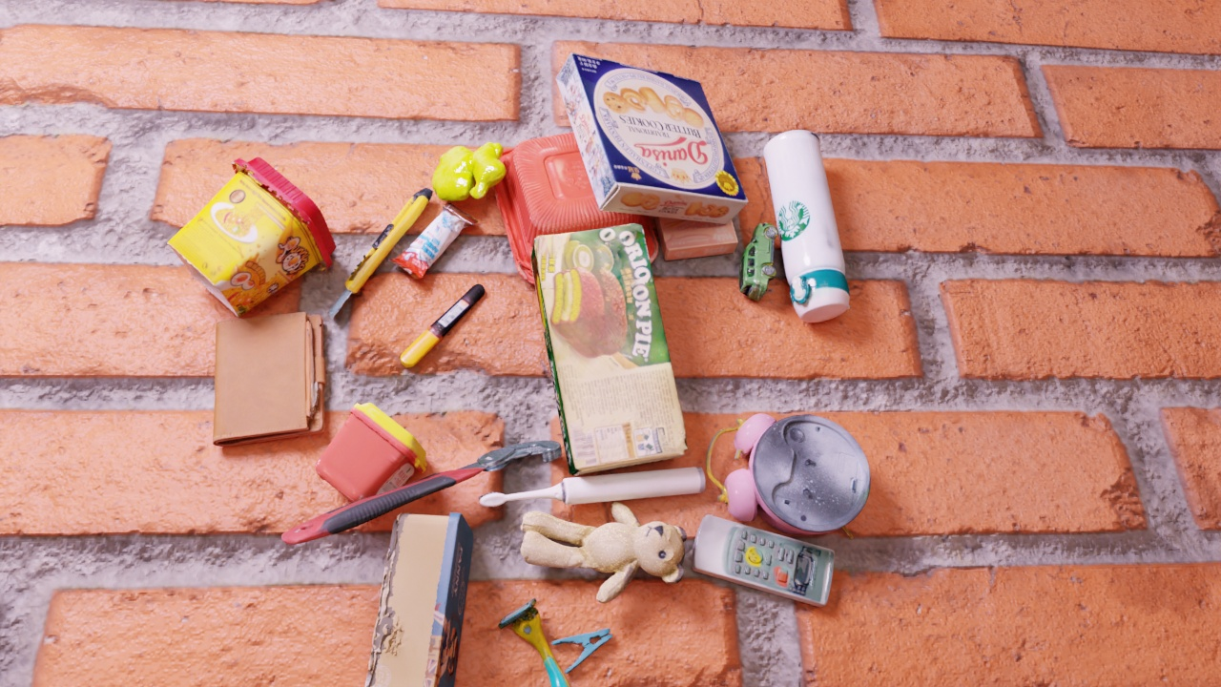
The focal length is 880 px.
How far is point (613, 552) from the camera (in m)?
0.784
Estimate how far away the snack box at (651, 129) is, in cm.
95.6
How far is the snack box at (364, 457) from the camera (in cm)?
81.8
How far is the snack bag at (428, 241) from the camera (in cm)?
95.7
